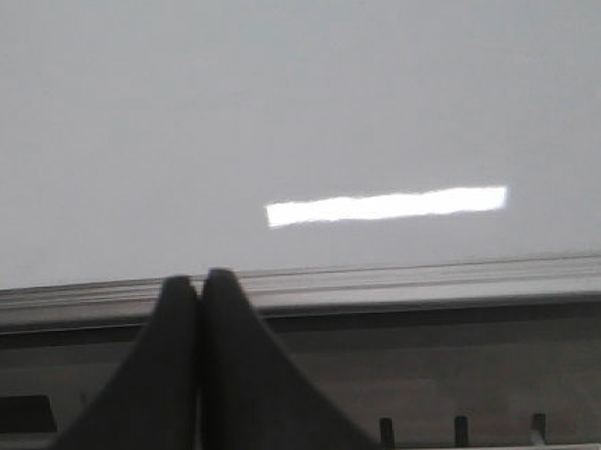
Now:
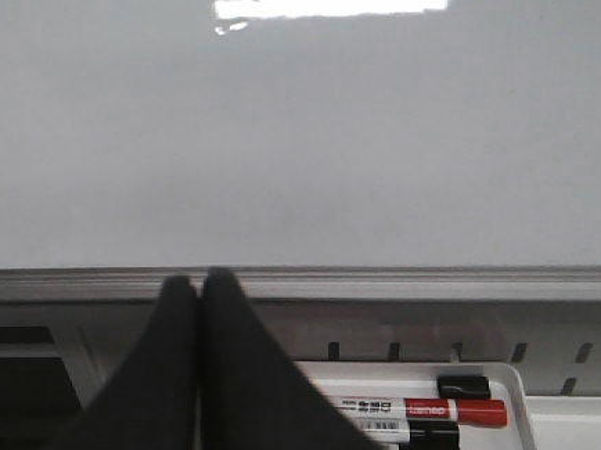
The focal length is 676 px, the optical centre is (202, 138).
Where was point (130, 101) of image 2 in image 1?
[138, 96]
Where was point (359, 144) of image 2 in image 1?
[381, 124]
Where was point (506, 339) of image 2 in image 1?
[599, 409]
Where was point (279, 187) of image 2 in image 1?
[297, 177]
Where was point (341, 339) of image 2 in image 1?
[395, 415]
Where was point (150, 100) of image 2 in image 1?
[158, 93]
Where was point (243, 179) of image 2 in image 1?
[257, 170]
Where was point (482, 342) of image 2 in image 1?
[570, 413]
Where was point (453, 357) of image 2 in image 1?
[536, 441]
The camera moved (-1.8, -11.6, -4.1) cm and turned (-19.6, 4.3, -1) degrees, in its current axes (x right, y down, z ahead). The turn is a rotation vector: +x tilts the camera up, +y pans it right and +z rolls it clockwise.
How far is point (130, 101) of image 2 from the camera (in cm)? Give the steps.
In image 1: (138, 96)
Lens distortion: small
Corrected for the turn = (138, 96) rotated by (19.6, -4.3, 1) degrees = (81, -155)
Disparity in y = -155 - 101 = -256 px
Pixels from centre = -155 - 138 = -293 px
Depth = (focal length * move down - pixels from centre * move ahead) / disparity = (676 * (-11.6) - (-293) * (-4.1)) / (-256) = (-7841.6 - 1201.3) / (-256) = -9042.9 / (-256) = 35.3 cm
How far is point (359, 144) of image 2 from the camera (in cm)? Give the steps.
In image 1: (381, 124)
Lens distortion: small
Corrected for the turn = (381, 124) rotated by (19.6, -4.3, 1) degrees = (340, -113)
Disparity in y = -113 - 144 = -257 px
Pixels from centre = -113 - 138 = -251 px
Depth = (focal length * move down - pixels from centre * move ahead) / disparity = (676 * (-11.6) - (-251) * (-4.1)) / (-257) = (-7841.6 - 1029.1) / (-257) = -8870.7 / (-257) = 34.5 cm
